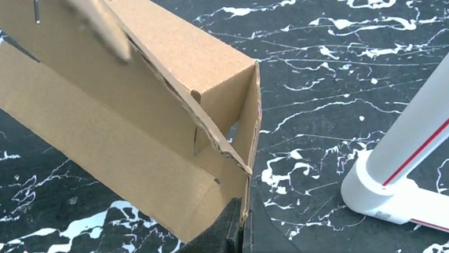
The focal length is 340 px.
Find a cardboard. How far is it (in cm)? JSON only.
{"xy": [125, 86], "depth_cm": 16.6}
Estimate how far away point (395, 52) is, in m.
0.347
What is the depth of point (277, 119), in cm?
29.0
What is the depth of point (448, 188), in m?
0.277
